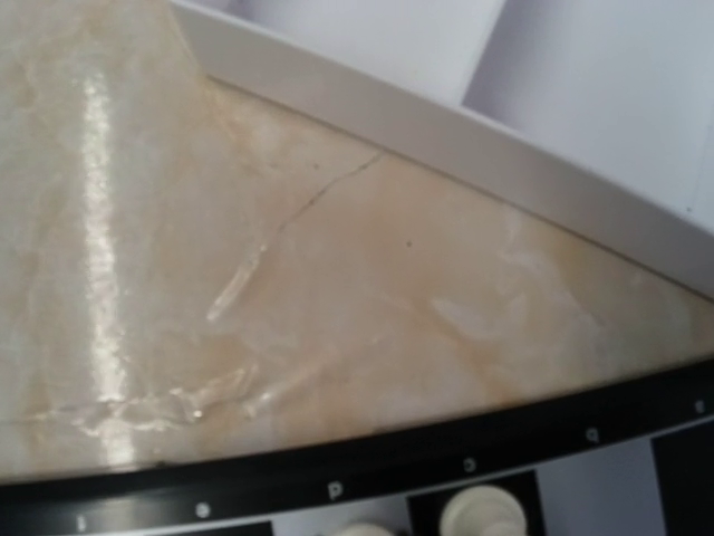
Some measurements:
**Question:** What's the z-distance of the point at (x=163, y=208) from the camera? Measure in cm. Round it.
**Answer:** 16 cm.

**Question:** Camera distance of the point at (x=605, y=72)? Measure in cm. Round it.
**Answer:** 17 cm.

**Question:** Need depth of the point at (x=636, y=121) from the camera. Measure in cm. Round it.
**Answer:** 16 cm.

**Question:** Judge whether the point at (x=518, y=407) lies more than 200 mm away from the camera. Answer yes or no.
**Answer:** No.

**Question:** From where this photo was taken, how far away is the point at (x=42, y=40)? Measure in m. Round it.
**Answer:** 0.17 m.

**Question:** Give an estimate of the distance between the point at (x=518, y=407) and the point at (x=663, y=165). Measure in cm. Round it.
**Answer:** 9 cm.

